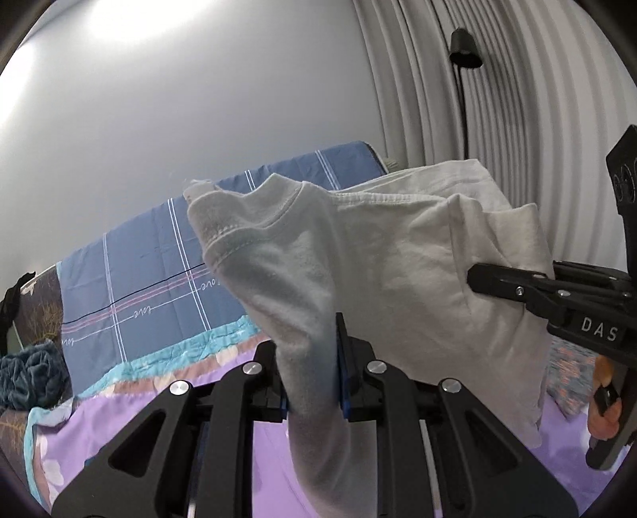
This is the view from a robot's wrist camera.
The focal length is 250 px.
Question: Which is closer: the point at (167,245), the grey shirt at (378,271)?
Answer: the grey shirt at (378,271)

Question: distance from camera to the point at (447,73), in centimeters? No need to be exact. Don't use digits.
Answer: seventy-four centimetres

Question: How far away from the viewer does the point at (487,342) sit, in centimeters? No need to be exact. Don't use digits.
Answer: thirteen centimetres

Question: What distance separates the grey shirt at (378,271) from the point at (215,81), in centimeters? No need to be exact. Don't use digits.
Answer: one hundred eleven centimetres

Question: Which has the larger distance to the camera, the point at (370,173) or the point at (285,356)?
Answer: the point at (370,173)

